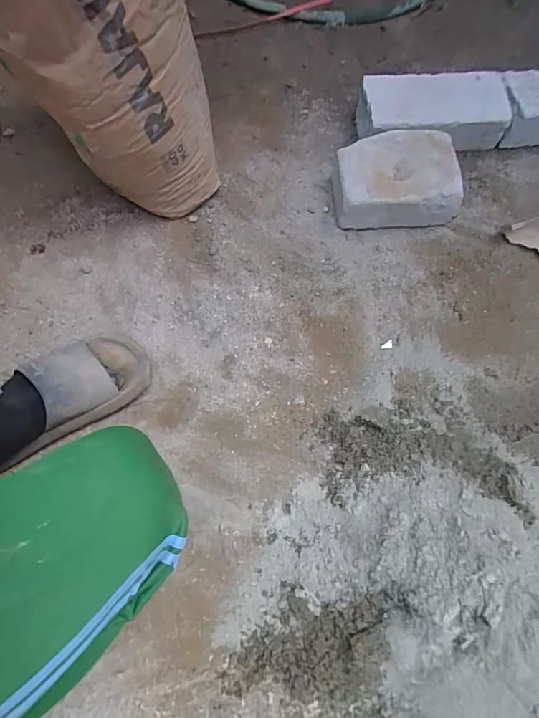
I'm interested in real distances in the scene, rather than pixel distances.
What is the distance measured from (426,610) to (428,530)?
0.281 ft

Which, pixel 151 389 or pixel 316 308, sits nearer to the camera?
pixel 151 389

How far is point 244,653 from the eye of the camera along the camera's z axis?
0.510 metres

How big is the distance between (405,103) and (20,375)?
80.1cm

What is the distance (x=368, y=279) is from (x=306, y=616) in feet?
1.682

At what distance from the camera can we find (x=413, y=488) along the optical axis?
0.540m

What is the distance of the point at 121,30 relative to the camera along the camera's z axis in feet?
1.501

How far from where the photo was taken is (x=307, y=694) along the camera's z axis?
1.617 feet

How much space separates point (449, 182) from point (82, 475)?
0.707 meters

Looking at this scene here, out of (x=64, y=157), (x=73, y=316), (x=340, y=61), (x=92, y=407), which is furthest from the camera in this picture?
(x=340, y=61)

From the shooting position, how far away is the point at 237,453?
1.966 feet

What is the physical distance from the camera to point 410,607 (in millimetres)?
455

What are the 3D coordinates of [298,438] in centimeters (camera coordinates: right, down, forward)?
(4.3, 11.6, 61.4)

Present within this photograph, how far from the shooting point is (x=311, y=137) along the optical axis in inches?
32.84

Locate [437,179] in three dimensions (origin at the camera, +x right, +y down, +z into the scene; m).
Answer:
(0.287, -0.306, 0.714)

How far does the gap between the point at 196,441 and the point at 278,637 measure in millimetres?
266

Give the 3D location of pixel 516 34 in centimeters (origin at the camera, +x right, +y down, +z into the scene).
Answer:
(64.5, -84.8, 109.5)

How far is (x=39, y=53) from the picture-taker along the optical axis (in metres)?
0.433

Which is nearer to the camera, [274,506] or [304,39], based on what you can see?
[274,506]

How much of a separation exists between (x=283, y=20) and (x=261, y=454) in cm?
95.2

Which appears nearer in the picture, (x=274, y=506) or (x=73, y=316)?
(x=274, y=506)

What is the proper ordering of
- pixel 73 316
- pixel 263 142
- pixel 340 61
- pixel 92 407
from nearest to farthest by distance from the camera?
pixel 92 407, pixel 73 316, pixel 263 142, pixel 340 61

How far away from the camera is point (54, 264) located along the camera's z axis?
0.689 m
